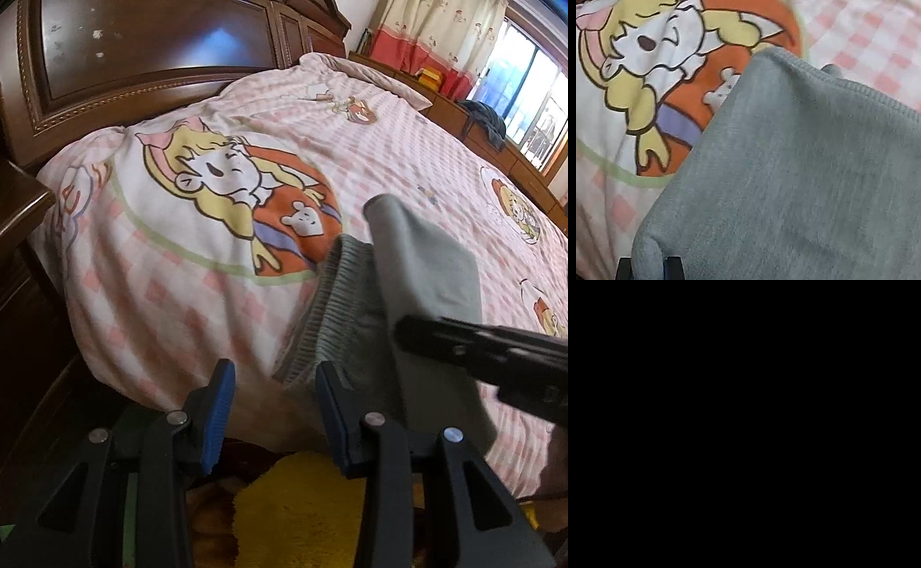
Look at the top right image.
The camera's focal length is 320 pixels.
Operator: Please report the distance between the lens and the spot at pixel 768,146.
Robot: It's roughly 15.0 cm from the lens.
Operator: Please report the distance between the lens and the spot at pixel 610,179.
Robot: It's roughly 19.8 cm from the lens.
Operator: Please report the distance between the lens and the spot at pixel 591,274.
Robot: It's roughly 25.9 cm from the lens.
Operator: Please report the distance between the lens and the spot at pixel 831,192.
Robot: It's roughly 14.3 cm from the lens.
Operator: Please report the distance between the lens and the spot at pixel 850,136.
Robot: It's roughly 15.1 cm from the lens.
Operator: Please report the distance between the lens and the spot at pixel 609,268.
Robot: It's roughly 19.5 cm from the lens.
